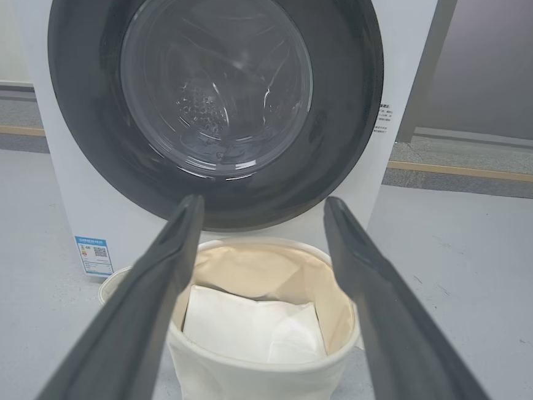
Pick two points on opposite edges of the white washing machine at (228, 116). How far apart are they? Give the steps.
True size: about 58.9 cm
Opposite edges: (42, 116), (401, 116)
Size in pixels = 401 - 42 = 359 px
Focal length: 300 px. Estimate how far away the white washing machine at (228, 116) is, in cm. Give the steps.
Depth = focal length * true size / size in pixels = 300 * 58.9 / 359 = 49.2 cm
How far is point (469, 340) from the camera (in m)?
0.666
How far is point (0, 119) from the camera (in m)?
1.278
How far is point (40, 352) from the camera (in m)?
0.545
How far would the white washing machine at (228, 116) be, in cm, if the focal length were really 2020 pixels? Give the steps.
Depth = focal length * true size / size in pixels = 2020 * 58.9 / 359 = 331.4 cm
